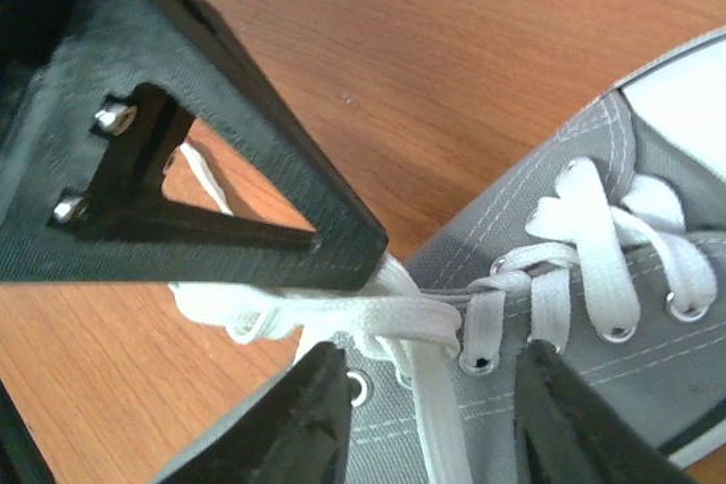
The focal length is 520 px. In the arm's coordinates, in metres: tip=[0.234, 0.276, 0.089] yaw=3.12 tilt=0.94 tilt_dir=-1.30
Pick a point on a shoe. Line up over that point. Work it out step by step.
Shoe: at (667, 242)
Where the gripper would land: (477, 380)
Offset right in the picture: about 0.045 m
Offset up in the picture: about 0.028 m
Picture right, in the arm's axes = (cos(yaw), sin(yaw)) = (cos(3.12), sin(3.12)) = (-1.000, 0.022)
Picture up, in the arm's axes = (-sin(yaw), cos(yaw)) = (-0.022, -1.000)
Move = offset right * picture right + offset up * picture up = 0.045 * (-1.000, 0.022) + 0.028 * (-0.022, -1.000) = (-0.046, -0.027) m
New position = tip + move = (0.234, 0.276) + (-0.046, -0.027) = (0.188, 0.249) m
Distance to move = sqrt((-0.046)^2 + (-0.027)^2) = 0.053 m
Already lined up (within 0.02 m)? 0.053 >= 0.02, so no
